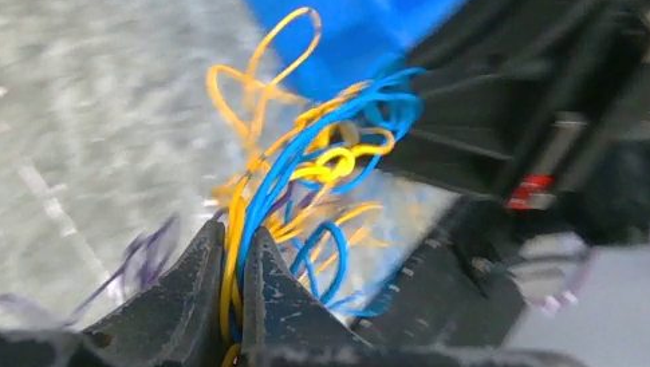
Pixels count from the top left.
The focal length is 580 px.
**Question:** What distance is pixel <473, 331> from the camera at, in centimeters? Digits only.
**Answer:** 51.0

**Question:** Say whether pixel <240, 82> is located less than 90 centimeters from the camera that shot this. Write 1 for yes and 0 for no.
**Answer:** 1

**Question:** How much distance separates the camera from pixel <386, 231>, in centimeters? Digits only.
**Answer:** 46.9

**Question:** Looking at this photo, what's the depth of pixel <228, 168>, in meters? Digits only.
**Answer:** 0.382

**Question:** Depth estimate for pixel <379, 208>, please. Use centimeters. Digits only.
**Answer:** 46.8

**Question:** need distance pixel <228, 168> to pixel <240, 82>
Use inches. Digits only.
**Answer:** 2.5

